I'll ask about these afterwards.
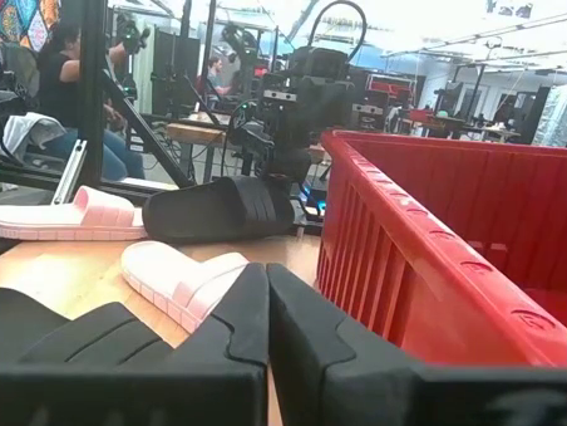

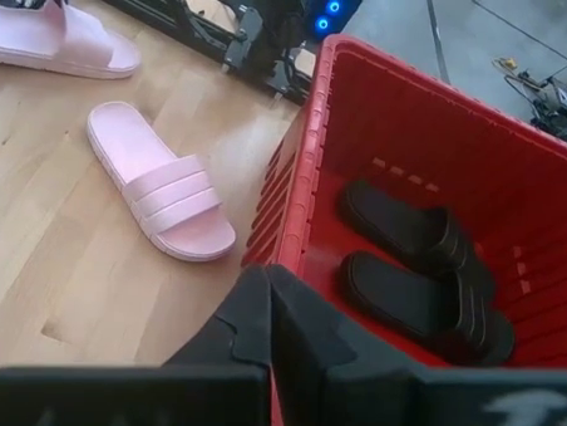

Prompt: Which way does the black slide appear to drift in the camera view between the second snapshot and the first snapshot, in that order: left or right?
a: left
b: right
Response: a

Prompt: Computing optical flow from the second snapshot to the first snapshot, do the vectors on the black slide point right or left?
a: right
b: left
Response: b

